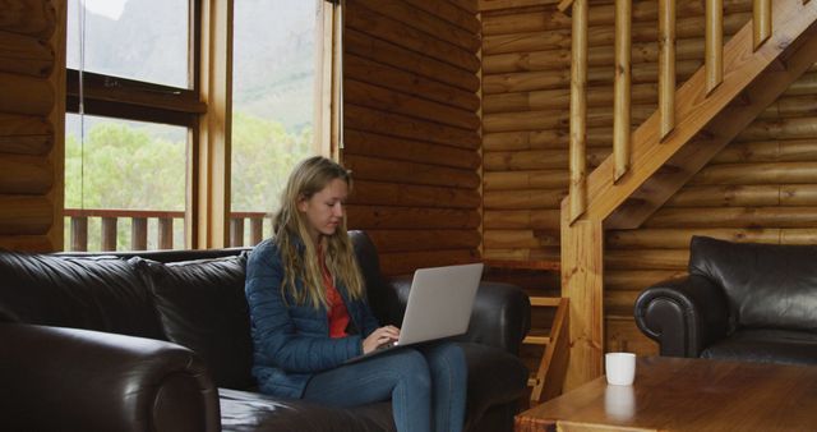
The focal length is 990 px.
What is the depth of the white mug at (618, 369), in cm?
287.3
